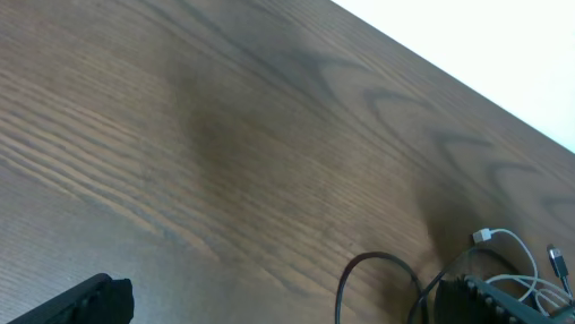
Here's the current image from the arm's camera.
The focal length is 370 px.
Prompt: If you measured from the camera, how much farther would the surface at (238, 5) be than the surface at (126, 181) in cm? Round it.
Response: 9 centimeters

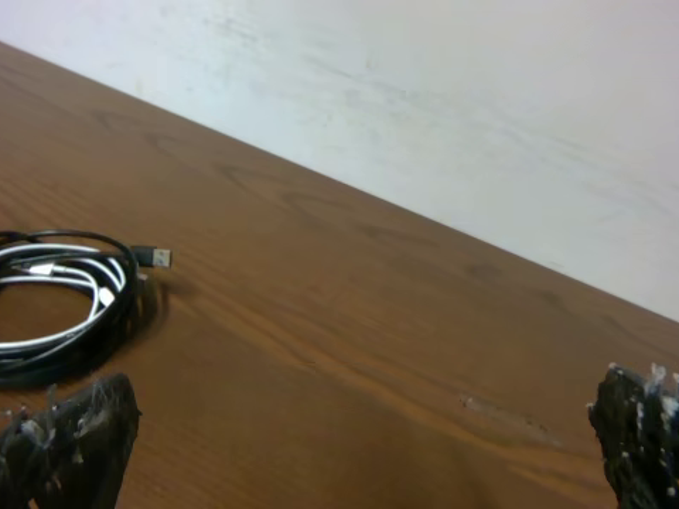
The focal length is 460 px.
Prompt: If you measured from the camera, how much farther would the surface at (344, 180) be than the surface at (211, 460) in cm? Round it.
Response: 39 centimeters

